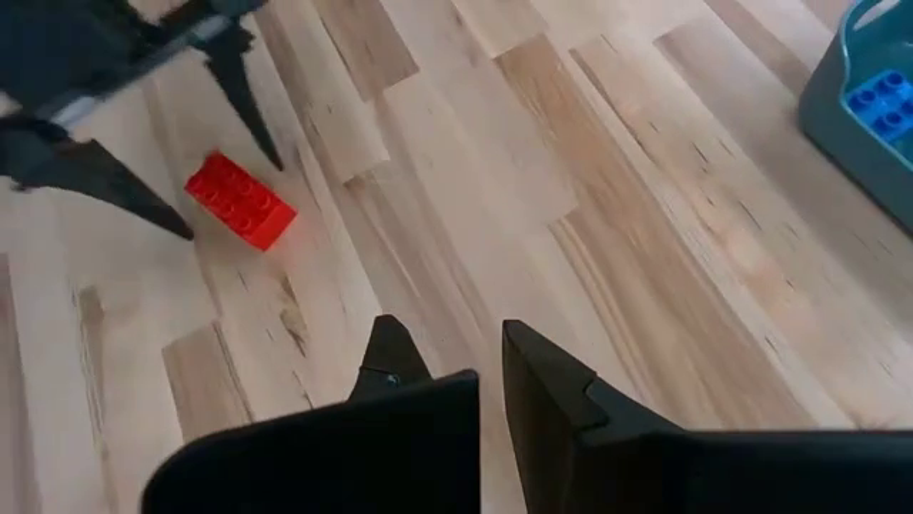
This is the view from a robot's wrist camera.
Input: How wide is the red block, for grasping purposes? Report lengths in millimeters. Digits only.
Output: 32
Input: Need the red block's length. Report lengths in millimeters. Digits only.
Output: 64
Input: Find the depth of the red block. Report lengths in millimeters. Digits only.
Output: 274
